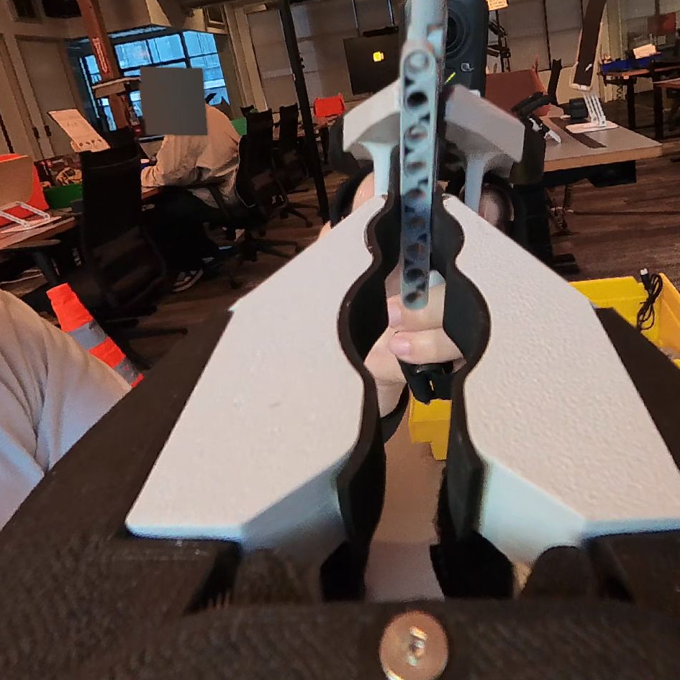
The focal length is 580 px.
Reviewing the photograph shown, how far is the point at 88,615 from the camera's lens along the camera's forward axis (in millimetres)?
66

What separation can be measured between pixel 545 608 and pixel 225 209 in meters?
3.616

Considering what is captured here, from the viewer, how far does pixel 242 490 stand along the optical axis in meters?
0.074

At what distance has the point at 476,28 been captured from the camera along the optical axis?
0.256 meters

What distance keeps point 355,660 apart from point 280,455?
27 millimetres

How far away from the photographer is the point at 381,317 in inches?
4.38

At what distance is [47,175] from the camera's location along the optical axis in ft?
11.491

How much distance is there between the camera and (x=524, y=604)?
0.184 ft

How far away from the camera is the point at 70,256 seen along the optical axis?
9.363ft

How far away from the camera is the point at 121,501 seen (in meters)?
0.075

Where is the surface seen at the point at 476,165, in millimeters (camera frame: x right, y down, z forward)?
(45, -57, 176)

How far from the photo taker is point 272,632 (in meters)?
0.058

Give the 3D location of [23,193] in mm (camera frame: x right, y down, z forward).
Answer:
(-1468, -739, 2937)

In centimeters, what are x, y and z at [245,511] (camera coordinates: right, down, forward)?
(-1.0, 1.8, 7.2)
